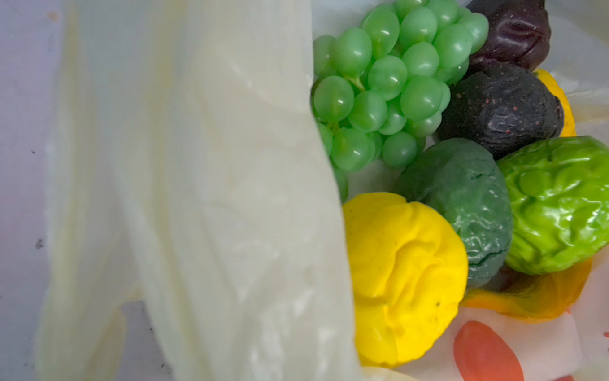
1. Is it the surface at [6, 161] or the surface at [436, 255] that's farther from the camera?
It would be the surface at [6, 161].
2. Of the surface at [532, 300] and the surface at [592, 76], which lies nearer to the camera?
Should be the surface at [532, 300].
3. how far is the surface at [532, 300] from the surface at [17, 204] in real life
approx 25cm
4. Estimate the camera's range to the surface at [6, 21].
It's roughly 14cm from the lens.
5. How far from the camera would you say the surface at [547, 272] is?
About 16cm.
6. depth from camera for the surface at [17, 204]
I'd say 12cm.
